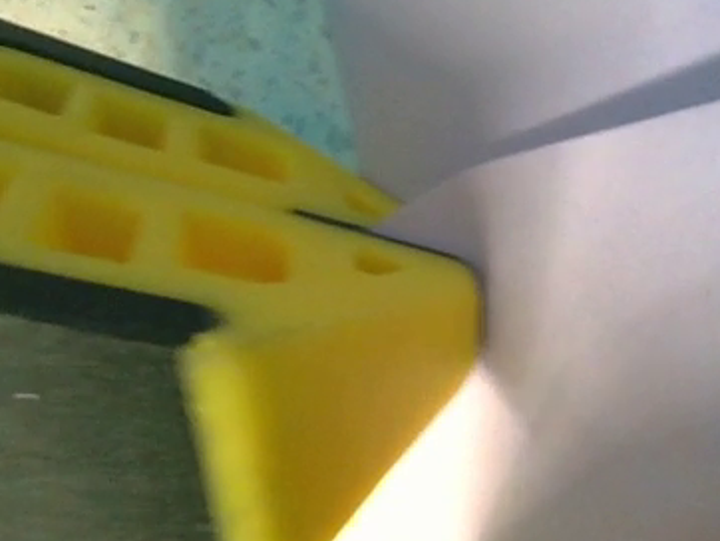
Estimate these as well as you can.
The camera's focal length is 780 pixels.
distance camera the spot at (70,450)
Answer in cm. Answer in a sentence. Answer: Measured from the camera, the spot at (70,450) is 5.9cm away.
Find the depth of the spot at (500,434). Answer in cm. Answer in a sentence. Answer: Measured from the camera, the spot at (500,434) is 9.1cm away.
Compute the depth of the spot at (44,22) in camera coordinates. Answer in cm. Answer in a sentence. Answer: Looking through the camera, the spot at (44,22) is about 21.0cm away.
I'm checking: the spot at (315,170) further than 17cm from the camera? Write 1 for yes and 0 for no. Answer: 0
